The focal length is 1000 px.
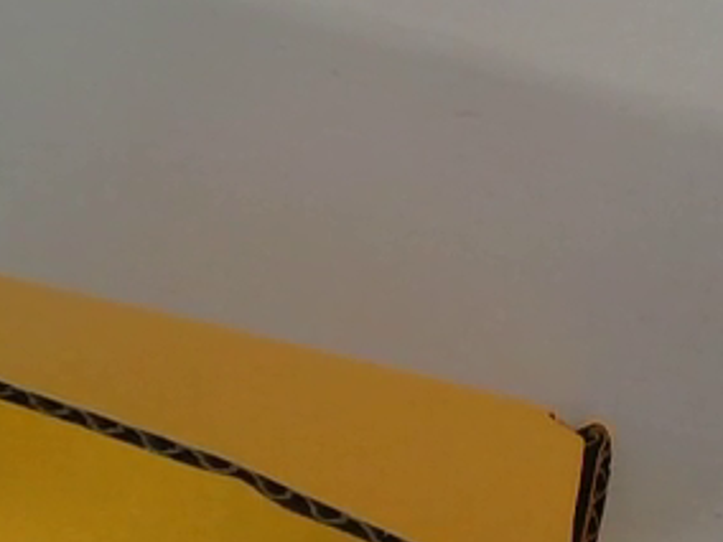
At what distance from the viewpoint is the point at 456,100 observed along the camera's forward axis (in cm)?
22.6

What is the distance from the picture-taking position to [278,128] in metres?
0.23

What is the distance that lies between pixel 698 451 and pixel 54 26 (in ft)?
0.58

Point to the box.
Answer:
[26, 517]

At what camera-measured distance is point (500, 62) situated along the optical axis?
0.741ft

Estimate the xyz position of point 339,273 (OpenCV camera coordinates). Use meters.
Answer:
(-0.004, 0.000, 0.220)

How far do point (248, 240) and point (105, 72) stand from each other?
2.19 inches

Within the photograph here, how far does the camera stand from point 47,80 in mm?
248

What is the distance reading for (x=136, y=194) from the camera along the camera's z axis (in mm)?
235

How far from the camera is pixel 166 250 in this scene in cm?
23.0

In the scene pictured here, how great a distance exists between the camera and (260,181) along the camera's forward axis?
0.23 m

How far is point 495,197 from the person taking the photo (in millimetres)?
218

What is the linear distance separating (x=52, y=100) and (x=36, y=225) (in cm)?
3.0

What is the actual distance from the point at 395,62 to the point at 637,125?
0.06 m

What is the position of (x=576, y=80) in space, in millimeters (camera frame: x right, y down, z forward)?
(49, -43, 221)
